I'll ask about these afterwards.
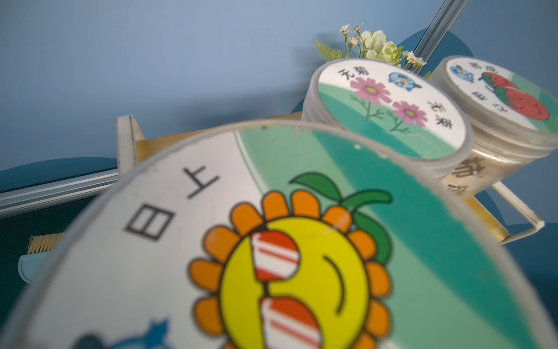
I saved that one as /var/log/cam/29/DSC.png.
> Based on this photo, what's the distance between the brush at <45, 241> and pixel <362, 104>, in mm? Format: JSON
{"value_mm": 625}
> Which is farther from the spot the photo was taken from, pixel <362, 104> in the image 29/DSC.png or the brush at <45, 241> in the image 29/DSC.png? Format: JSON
{"value": "brush at <45, 241> in the image 29/DSC.png"}
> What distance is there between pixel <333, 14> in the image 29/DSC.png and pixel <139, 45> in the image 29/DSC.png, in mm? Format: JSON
{"value_mm": 352}
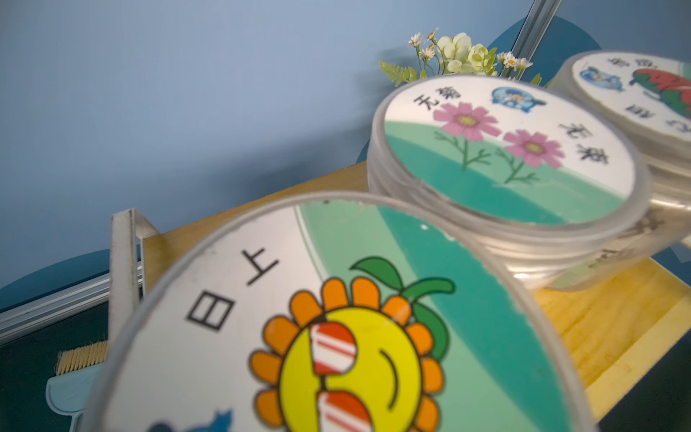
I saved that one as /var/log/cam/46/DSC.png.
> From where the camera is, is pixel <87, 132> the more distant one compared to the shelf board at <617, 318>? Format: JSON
{"value": true}
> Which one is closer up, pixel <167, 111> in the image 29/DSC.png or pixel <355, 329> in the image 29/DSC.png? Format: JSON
{"value": "pixel <355, 329> in the image 29/DSC.png"}
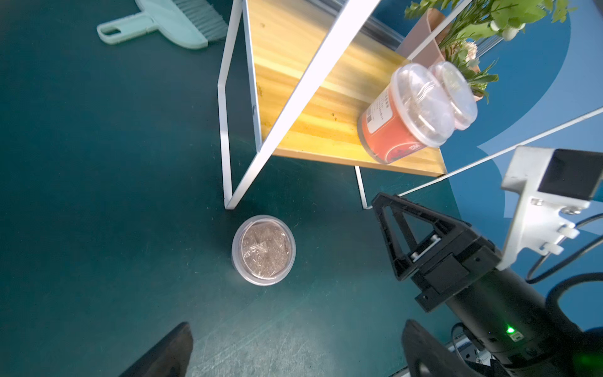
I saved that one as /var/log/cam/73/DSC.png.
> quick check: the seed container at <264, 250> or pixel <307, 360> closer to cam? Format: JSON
{"value": "seed container at <264, 250>"}
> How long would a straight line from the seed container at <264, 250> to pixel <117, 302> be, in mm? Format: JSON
{"value_mm": 159}
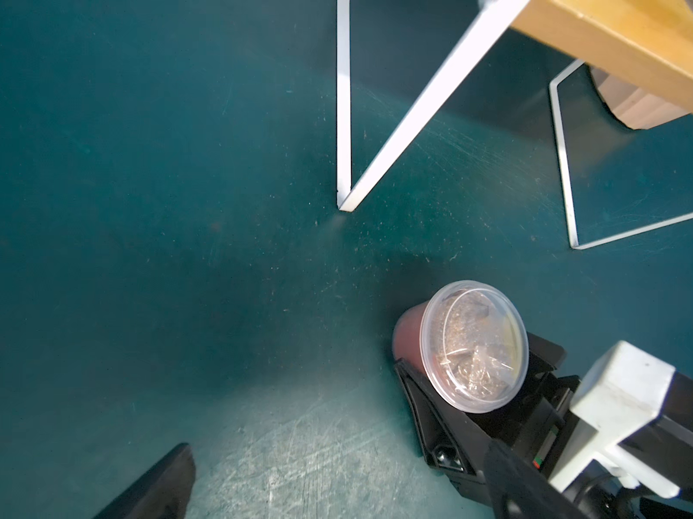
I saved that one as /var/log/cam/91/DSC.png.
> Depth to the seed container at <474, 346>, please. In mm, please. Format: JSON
{"value_mm": 182}
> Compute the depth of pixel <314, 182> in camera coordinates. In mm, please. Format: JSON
{"value_mm": 232}
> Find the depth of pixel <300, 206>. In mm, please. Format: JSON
{"value_mm": 224}
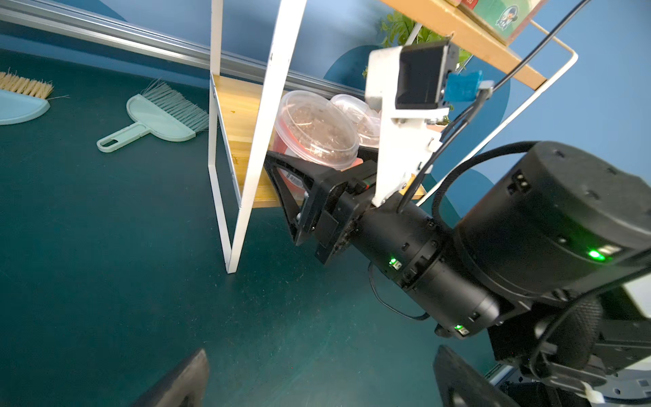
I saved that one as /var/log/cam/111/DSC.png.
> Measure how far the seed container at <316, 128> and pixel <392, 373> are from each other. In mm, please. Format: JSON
{"value_mm": 352}
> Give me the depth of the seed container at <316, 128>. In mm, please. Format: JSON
{"value_mm": 190}
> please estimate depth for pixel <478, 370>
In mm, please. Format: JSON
{"value_mm": 420}
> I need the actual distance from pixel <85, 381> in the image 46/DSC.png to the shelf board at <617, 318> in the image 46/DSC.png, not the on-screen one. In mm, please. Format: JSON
{"value_mm": 654}
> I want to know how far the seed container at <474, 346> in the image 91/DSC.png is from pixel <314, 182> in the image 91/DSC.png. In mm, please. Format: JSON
{"value_mm": 159}
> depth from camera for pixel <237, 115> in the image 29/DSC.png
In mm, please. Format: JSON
{"value_mm": 481}
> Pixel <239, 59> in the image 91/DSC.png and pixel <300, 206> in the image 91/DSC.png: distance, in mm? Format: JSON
{"value_mm": 118}
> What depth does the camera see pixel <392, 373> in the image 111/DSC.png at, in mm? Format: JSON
{"value_mm": 350}
